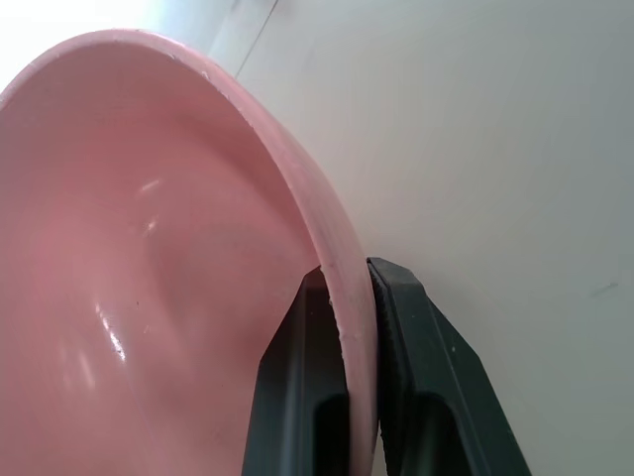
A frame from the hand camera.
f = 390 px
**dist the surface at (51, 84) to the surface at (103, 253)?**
6.7 cm

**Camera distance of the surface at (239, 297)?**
12.8 cm

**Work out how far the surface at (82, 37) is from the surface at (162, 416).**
12.3 cm

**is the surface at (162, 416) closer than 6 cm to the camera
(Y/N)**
N

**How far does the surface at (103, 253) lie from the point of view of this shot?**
14.3 cm

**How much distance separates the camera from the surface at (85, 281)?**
14.6 cm

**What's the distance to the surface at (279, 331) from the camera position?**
6.7 cm

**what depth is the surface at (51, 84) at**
9.4 cm

